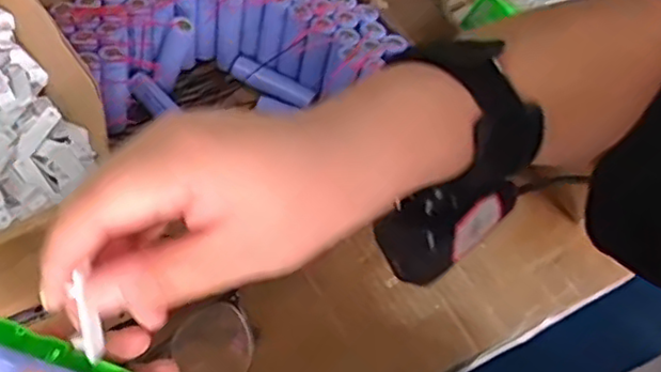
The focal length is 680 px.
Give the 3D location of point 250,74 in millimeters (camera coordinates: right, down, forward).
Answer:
(-61, -84, 504)

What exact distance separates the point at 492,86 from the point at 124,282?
6.78 inches

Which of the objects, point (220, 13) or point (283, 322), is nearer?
point (283, 322)

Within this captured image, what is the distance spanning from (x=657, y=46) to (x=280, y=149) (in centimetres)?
22.3

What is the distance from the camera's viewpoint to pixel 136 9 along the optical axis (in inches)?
17.70

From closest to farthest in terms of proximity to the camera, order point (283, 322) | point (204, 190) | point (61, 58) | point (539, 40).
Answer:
point (204, 190) < point (61, 58) < point (539, 40) < point (283, 322)

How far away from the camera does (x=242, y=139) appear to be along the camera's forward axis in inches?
8.91

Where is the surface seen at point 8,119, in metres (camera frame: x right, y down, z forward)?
(-0.174, -0.036, 0.344)

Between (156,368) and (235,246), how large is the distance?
0.069 metres

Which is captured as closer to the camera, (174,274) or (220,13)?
(174,274)

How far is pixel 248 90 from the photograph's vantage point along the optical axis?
1.676 feet

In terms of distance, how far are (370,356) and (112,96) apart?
233mm

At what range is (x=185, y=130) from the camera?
216 millimetres

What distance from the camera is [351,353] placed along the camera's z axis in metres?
0.433

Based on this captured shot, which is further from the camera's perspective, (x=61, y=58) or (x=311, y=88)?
(x=311, y=88)

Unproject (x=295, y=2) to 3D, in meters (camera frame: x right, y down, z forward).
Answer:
(-0.026, -0.132, 0.485)

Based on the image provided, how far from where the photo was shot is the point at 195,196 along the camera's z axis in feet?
0.705

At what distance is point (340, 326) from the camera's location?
436 millimetres

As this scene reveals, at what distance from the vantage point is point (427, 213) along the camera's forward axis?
31.6cm

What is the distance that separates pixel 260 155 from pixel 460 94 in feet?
0.312

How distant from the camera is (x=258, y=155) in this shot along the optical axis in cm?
22.7

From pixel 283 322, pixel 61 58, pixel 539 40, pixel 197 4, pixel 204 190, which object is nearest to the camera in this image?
pixel 204 190

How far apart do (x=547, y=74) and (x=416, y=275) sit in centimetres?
14.9
